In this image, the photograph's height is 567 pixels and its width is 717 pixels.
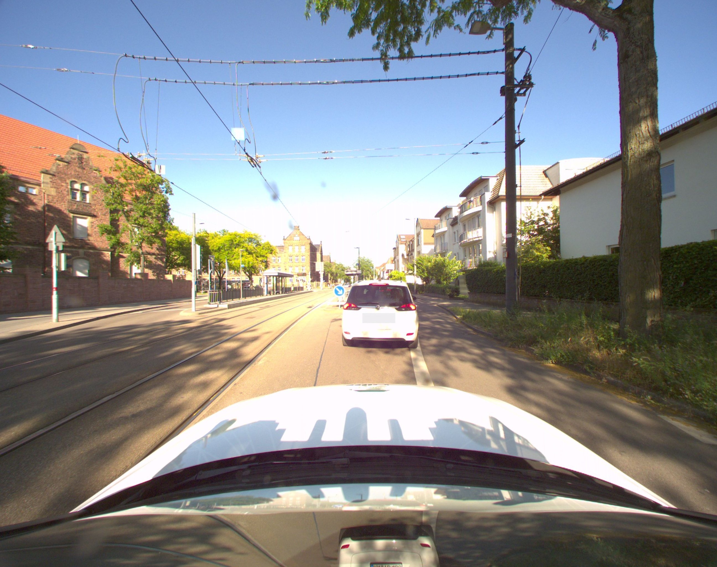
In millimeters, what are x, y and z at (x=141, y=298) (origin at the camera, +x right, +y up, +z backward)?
(-20500, -1528, -24782)

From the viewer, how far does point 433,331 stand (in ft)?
28.1

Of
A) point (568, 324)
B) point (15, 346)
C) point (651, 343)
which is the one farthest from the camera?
point (15, 346)

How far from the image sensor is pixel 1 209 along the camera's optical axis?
1511cm

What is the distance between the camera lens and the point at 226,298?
2180cm

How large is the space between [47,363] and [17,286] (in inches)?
603

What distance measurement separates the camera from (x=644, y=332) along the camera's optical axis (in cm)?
449

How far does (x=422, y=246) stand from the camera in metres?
49.6

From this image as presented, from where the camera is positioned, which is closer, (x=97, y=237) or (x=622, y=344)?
(x=622, y=344)

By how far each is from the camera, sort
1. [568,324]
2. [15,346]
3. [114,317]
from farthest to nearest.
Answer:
1. [114,317]
2. [15,346]
3. [568,324]

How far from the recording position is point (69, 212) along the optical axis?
29.7 meters

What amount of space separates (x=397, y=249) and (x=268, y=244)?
31934 mm

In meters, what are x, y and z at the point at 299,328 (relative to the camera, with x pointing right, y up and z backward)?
(-2.23, -1.59, -9.38)

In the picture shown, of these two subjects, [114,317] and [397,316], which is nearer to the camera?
[397,316]

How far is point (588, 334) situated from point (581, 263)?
5.99 meters

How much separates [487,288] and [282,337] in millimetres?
13366

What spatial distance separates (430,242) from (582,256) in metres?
40.5

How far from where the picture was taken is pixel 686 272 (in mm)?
6472

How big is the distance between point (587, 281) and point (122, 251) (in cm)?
4590

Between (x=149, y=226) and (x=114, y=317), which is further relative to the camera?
(x=149, y=226)

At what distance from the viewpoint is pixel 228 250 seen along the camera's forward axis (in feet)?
177

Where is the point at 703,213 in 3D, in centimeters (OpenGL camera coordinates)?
(1267, 250, -1000)

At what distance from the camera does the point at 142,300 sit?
24.7 metres
